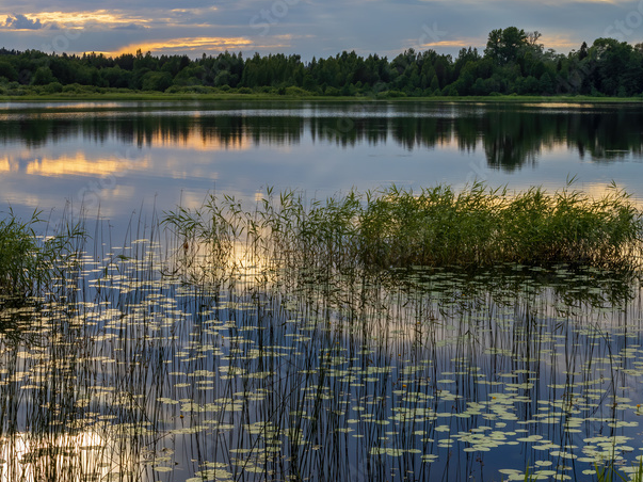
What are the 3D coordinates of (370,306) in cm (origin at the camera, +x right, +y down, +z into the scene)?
(71, 96, 1149)

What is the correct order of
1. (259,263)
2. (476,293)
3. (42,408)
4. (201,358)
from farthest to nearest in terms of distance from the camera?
(259,263) → (476,293) → (201,358) → (42,408)

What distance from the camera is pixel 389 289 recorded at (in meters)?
12.8

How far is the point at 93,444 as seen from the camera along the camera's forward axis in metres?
6.69

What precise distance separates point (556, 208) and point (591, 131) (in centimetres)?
4173

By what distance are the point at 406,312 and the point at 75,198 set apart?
16613mm

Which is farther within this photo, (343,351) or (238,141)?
(238,141)

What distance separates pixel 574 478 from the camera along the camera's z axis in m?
6.21

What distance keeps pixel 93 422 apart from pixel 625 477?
15.1 ft

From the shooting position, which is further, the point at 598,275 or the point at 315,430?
the point at 598,275

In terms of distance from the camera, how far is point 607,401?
7894 millimetres

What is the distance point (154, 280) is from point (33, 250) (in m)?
2.02

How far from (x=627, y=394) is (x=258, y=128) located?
48748mm

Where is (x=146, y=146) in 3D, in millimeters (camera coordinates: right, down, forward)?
(-9408, -5070, 42337)

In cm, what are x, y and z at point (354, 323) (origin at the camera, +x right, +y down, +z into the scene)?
(44, 111, 1059)

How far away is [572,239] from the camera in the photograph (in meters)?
15.0

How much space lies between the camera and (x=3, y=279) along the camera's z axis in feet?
40.5

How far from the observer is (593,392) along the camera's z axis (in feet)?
26.6

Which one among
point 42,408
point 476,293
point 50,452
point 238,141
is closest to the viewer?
point 50,452

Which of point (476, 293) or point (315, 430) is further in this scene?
point (476, 293)

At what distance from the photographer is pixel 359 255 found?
14.9 m

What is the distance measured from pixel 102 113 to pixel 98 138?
29701mm

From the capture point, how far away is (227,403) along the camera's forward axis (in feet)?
25.5
